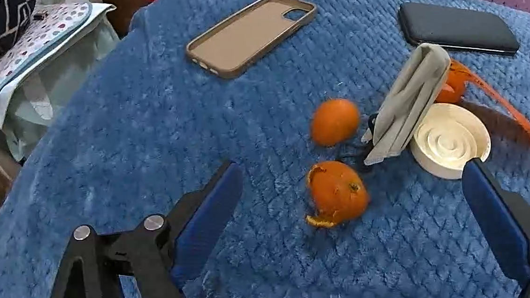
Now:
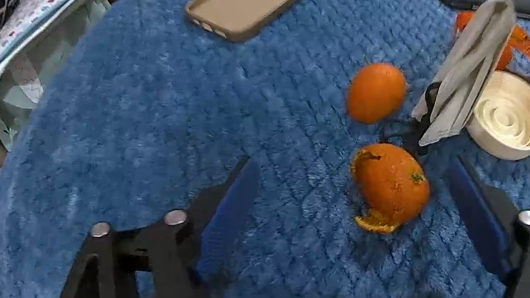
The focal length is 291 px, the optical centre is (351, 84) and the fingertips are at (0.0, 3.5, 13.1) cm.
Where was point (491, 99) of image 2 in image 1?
[437, 127]
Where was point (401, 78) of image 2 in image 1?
[357, 111]
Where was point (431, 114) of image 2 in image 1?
[373, 139]
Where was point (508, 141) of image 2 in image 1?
[448, 162]
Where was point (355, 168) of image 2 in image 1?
[310, 179]
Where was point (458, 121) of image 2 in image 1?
[396, 145]
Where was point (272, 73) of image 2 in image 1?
[253, 105]
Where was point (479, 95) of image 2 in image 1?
[417, 124]
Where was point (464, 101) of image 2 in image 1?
[400, 129]
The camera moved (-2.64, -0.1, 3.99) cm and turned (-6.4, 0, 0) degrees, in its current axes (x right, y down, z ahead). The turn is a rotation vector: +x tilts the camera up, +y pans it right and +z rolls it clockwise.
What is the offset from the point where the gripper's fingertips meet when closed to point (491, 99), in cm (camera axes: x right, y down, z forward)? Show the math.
Same point in image 1: (437, 127)
Lens distortion: too large to triangulate
Depth by eye ~ 16.6 cm
Right of the camera ~ 8.7 cm
Down from the camera ~ 0.9 cm
Offset = (right, down, depth) - fingertips = (8.7, 0.9, 16.6) - (0.0, 3.5, 13.1) = (8.7, -2.6, 3.5) cm
Would the fingertips close on that exact spot? no
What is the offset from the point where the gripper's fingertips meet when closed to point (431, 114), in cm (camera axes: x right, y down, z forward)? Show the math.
Same point in image 1: (373, 139)
Lens distortion: small
Without the rotation = (373, 139) rotated by (6.4, 0, 0) degrees = (373, 106)
Disparity in x = 373 - 431 = -58 px
Pixels from centre = 373 - 351 = 22 px
Depth = (focal length * move right - pixels from centre * move ahead) / disparity = (291 * (-2.64) - 22 * 3.99) / (-58) = (-768.24 - 87.78) / (-58) = -856.02 / (-58) = 14.8 cm
Right of the camera ~ 4.2 cm
Down from the camera ~ 1.6 cm
Offset = (right, down, depth) - fingertips = (4.2, 1.6, 14.8) - (0.0, 3.5, 13.1) = (4.2, -1.9, 1.7) cm
Would the fingertips close on that exact spot? no
